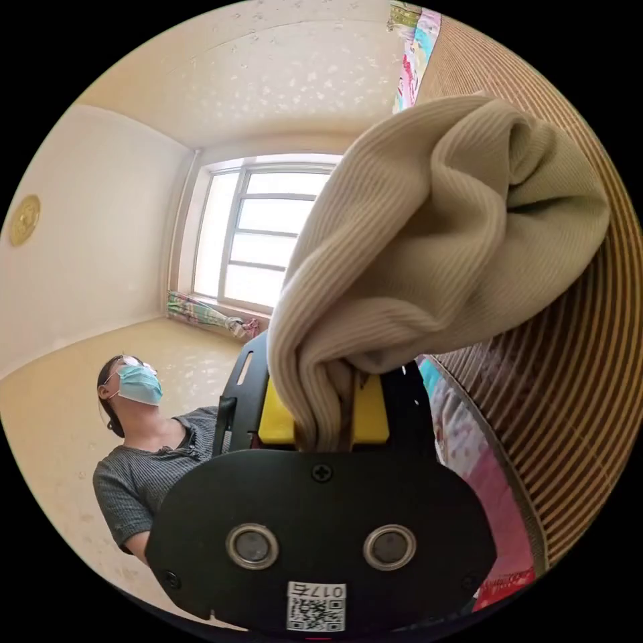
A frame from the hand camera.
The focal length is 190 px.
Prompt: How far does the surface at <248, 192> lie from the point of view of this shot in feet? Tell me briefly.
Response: Maybe 6.5 ft.

